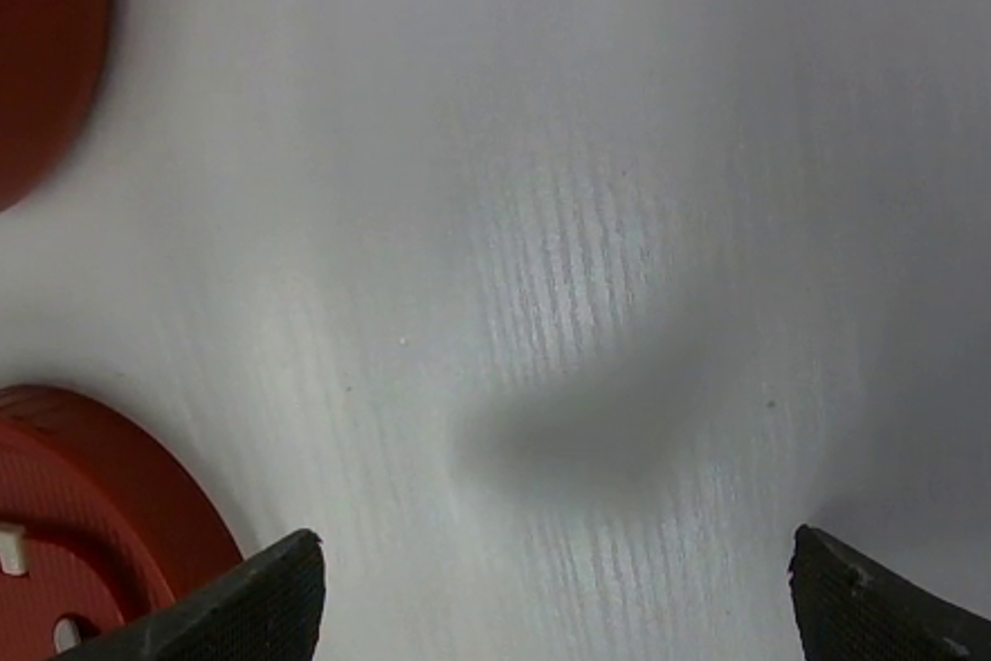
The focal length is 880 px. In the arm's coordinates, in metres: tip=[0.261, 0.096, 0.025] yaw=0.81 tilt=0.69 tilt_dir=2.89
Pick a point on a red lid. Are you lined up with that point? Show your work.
Red lid: pixel (7, 529)
Where the gripper would land if it went straight down: (589, 516)
Gap right in the picture ≈ -0.140 m
Gap up in the picture ≈ -0.017 m
Picture right, in the arm's axes = (cos(yaw), sin(yaw)) = (cos(0.81), sin(0.81)) = (0.689, 0.724)
Picture up, in the arm's axes = (-sin(yaw), cos(yaw)) = (-0.724, 0.689)
Move = gap right · picture right + gap up · picture up = -0.140 · (0.689, 0.724) + (-0.017) · (-0.724, 0.689) = (-0.084, -0.113) m
Goal = tip + move = (0.261, 0.096) + (-0.084, -0.113) = (0.177, -0.017) m
Length of the move = √((-0.084)² + (-0.113)²) = 0.141 m
Lined up (within 0.02 m)? 0.141 ≥ 0.02, so no
